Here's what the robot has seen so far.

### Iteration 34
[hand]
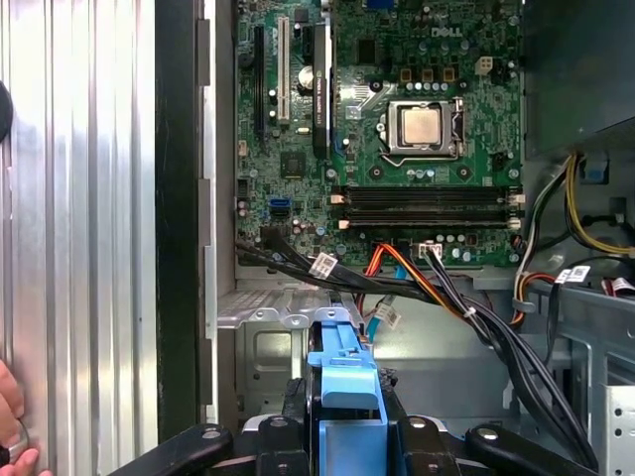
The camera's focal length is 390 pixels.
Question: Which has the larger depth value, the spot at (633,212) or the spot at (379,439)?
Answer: the spot at (633,212)


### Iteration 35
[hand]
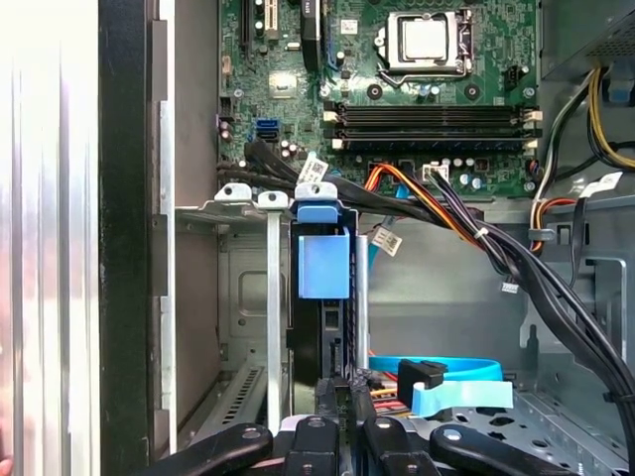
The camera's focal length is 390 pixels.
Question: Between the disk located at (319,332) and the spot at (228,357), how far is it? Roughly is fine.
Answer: 172 millimeters

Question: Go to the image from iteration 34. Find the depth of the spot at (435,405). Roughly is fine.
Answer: 359 millimeters

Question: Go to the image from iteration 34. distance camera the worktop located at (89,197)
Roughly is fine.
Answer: 355 millimeters

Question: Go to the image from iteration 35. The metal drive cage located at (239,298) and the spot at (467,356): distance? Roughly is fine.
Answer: 193 millimeters

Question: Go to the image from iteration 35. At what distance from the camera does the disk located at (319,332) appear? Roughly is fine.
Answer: 169 millimeters

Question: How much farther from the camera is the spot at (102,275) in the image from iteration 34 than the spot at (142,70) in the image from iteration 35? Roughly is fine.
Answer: 210 millimeters

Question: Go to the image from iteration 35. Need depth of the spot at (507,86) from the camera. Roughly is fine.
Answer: 299 millimeters

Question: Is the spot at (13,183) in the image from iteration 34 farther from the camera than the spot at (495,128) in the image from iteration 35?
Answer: yes

